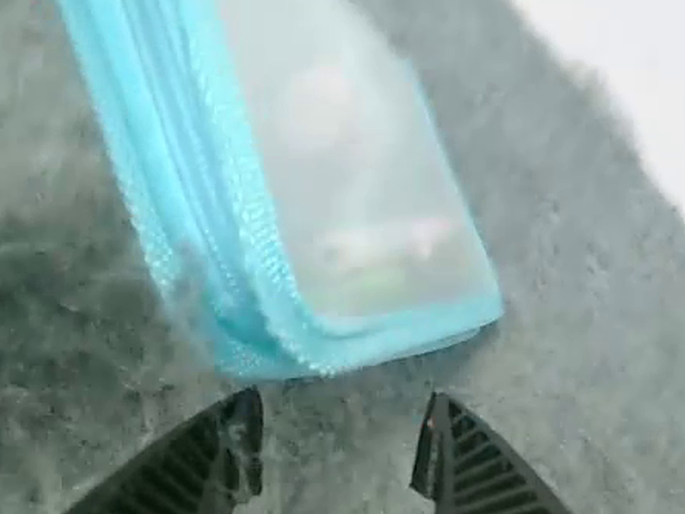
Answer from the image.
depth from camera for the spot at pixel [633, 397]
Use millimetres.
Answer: 312 millimetres.
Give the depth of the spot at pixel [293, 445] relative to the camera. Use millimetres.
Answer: 224 millimetres.
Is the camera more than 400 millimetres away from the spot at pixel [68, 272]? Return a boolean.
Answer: False
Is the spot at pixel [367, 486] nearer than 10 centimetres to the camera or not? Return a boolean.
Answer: False
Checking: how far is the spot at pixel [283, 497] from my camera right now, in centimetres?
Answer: 21.5 centimetres.
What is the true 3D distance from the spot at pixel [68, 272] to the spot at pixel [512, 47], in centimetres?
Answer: 27.9 centimetres.
